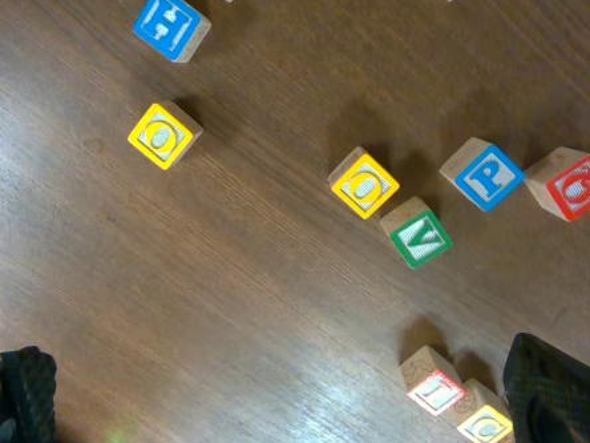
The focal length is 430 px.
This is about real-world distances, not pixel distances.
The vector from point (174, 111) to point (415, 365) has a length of 25 centimeters.
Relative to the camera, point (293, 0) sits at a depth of 26 centimeters.
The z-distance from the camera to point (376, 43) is 27 centimeters.
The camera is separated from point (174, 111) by 27 centimeters.
